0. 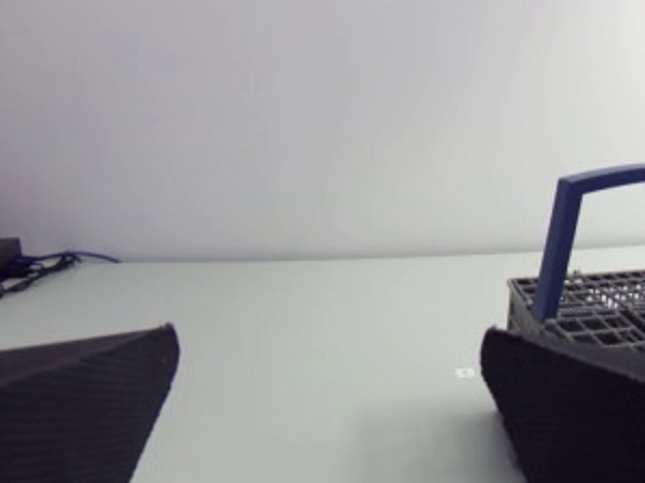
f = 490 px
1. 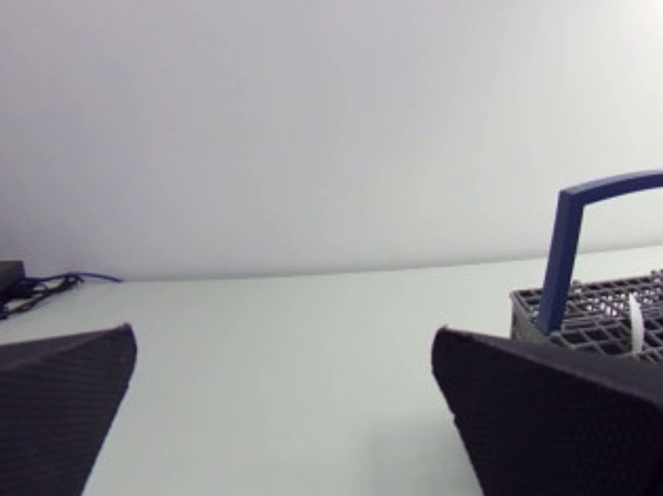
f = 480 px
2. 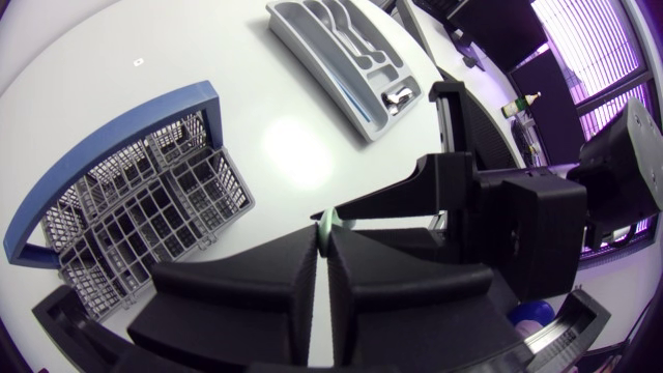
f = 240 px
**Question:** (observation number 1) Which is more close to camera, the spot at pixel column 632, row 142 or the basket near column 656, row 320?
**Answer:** the basket near column 656, row 320

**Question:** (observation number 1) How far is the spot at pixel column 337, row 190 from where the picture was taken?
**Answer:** 0.783 m

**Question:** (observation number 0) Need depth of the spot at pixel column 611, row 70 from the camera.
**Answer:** 0.734 m

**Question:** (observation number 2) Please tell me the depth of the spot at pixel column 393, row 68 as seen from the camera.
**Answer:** 0.516 m

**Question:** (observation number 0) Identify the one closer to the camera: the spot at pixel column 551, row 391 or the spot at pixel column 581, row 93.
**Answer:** the spot at pixel column 551, row 391

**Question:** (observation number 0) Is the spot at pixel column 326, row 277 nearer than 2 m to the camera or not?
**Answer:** yes

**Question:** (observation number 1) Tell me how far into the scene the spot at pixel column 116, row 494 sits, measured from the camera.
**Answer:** 0.293 m

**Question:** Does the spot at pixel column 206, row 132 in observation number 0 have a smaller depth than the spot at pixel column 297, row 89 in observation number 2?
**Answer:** no

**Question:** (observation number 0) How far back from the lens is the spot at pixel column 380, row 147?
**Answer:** 0.768 m

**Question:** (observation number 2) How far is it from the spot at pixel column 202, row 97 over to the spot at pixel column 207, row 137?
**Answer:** 0.072 m

